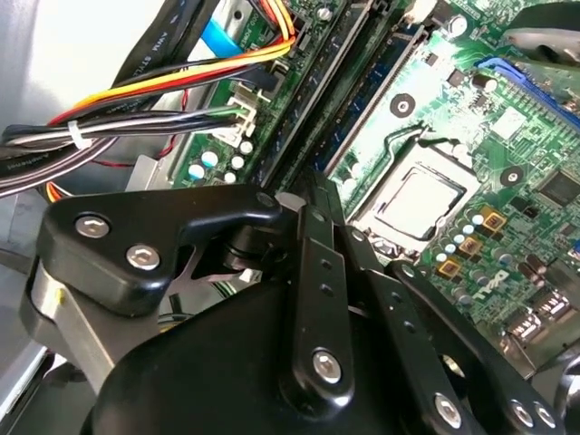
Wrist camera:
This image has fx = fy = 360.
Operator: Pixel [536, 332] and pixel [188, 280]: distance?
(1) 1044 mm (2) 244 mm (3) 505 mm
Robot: (2) 244 mm
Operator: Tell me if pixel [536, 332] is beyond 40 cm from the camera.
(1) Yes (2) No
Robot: (2) No
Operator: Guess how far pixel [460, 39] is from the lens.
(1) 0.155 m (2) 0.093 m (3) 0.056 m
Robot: (1) 0.155 m
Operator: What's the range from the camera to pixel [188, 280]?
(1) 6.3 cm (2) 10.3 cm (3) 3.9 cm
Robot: (2) 10.3 cm
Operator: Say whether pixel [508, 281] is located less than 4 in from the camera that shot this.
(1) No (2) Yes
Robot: (1) No
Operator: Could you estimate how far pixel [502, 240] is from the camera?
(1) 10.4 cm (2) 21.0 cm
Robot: (2) 21.0 cm
